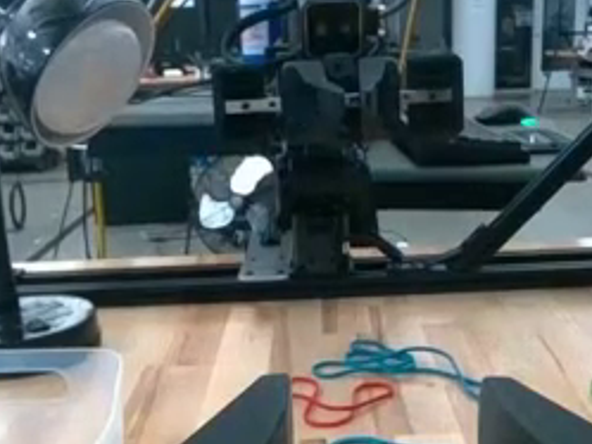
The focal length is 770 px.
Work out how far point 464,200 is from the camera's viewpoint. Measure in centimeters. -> 75.3 centimeters.
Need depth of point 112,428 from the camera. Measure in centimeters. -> 38.1 centimeters.
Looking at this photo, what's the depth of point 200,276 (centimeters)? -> 62.6 centimeters.
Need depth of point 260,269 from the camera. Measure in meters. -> 0.623 meters.
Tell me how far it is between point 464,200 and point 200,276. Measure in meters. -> 0.281 meters.
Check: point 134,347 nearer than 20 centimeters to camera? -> No.
